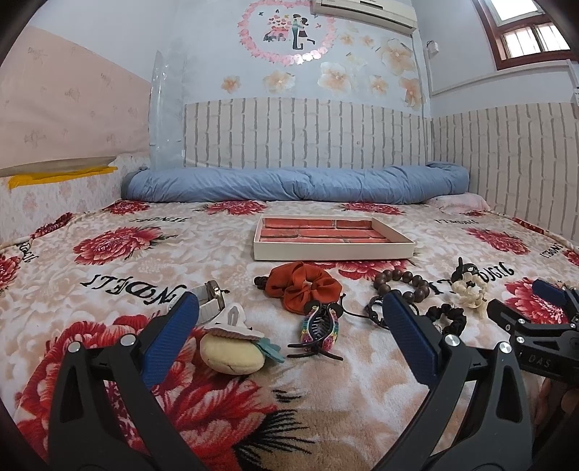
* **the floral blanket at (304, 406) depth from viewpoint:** 13.2 cm.
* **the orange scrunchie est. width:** 9.3 cm.
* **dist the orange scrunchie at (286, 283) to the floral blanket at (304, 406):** 16.1 cm.
